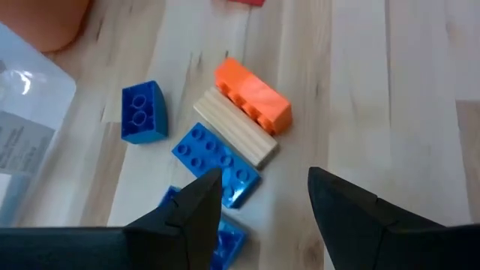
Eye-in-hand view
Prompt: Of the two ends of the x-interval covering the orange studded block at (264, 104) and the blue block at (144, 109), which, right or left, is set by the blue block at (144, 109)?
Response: left

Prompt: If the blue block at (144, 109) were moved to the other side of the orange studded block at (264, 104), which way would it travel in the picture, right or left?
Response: right

